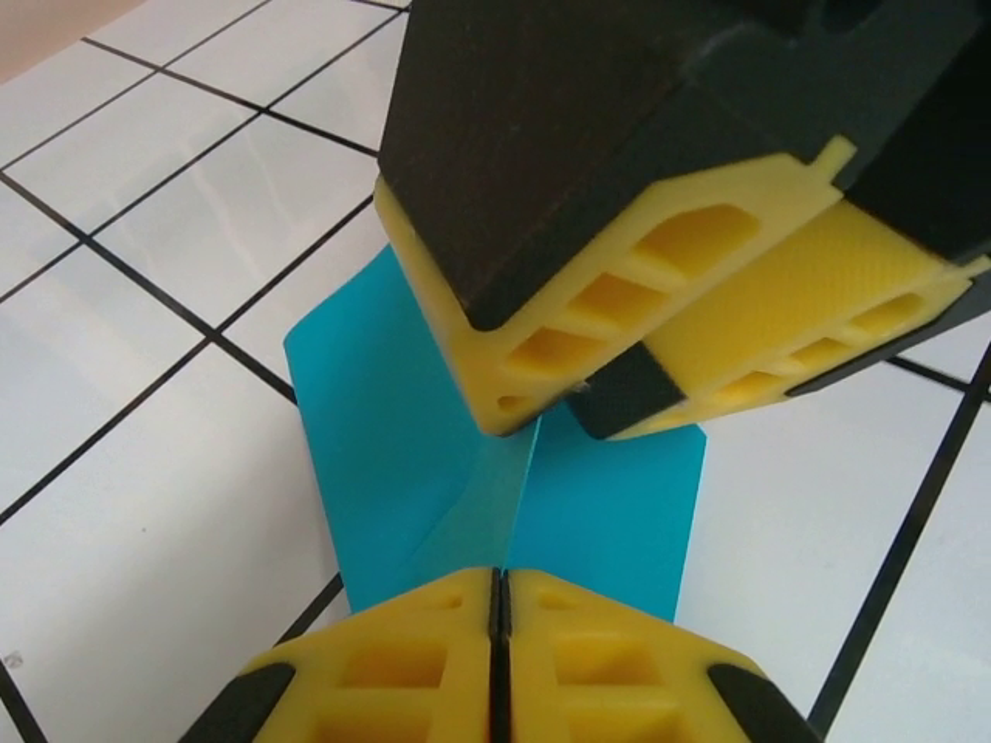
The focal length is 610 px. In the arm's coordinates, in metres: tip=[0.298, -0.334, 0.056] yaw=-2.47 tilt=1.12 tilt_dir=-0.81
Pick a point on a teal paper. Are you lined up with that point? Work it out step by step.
Teal paper: at (425, 496)
Going straight down, the gripper lands at: (538, 667)
Offset right in the picture ~ -0.027 m
Offset up in the picture ~ 0.042 m
Picture right, in the arm's axes = (cos(yaw), sin(yaw)) = (cos(-2.47), sin(-2.47)) = (-0.783, -0.622)
Picture up, in the arm's axes = (-sin(yaw), cos(yaw)) = (0.622, -0.783)
Move = offset right * picture right + offset up * picture up = -0.027 * (-0.783, -0.622) + 0.042 * (0.622, -0.783) = (0.047, -0.016) m
New position = tip + move = (0.298, -0.334) + (0.047, -0.016) = (0.345, -0.350) m
Length of the move = sqrt(0.047**2 + (-0.016)**2) = 0.050 m
Lined up (within 0.02 m)? 0.050 >= 0.02, so no
